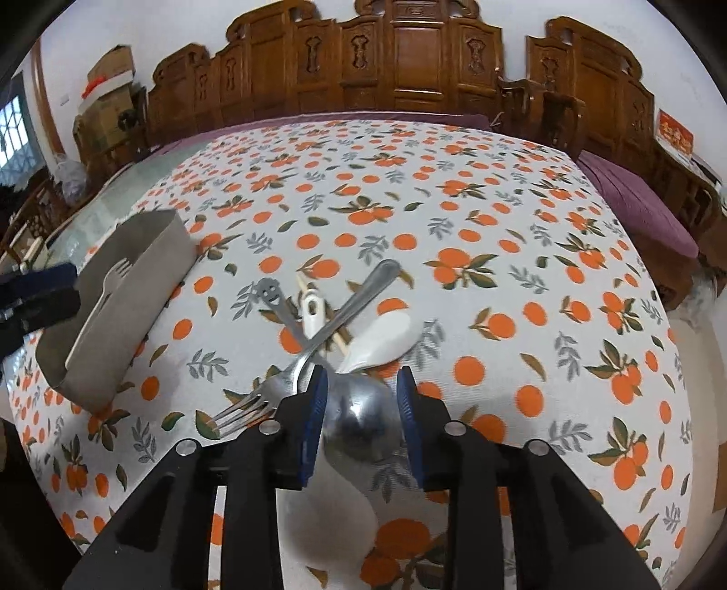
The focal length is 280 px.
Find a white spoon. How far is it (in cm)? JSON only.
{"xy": [395, 330], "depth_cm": 16.8}
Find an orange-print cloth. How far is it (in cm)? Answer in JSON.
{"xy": [549, 339], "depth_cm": 16.8}
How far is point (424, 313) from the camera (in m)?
0.191
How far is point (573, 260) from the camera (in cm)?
21.5
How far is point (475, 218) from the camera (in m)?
0.257
